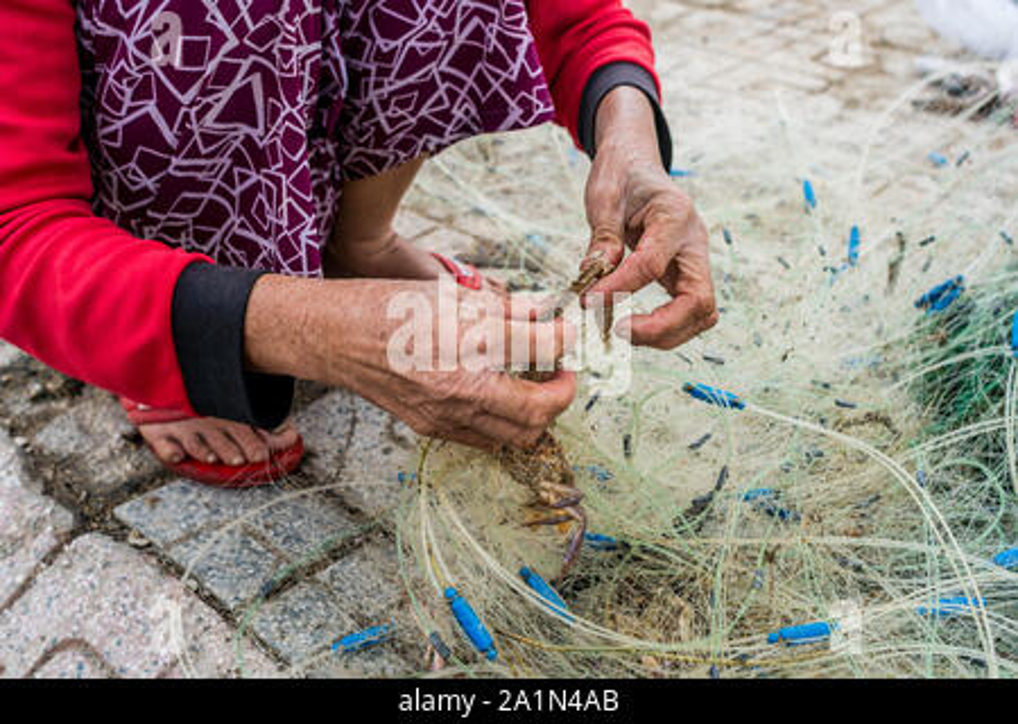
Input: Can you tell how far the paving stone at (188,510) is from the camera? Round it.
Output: 85 cm
